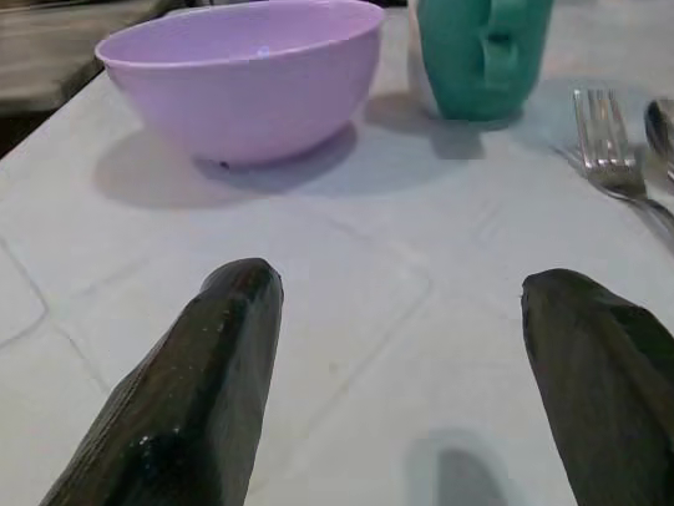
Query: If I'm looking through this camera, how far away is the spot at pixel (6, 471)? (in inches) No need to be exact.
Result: 5 in
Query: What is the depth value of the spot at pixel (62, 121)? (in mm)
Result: 361 mm
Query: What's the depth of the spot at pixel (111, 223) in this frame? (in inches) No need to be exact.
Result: 9 in
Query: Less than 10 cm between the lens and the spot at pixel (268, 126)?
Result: No
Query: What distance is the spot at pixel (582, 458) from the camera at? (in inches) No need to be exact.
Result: 3 in
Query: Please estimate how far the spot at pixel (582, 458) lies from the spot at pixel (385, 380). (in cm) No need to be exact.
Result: 8 cm
